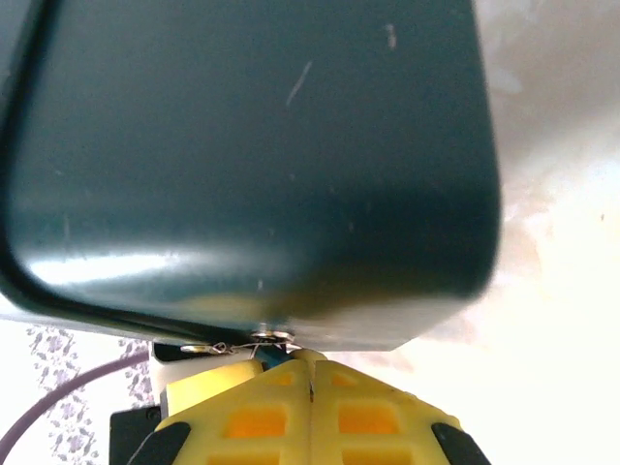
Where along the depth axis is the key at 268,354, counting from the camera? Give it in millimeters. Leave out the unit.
108
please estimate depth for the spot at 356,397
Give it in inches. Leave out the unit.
2.8
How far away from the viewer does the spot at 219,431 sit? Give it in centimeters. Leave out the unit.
6.3
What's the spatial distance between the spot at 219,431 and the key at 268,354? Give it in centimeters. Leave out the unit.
4.5
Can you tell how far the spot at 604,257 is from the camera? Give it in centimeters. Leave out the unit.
12.7
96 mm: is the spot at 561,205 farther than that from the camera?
yes
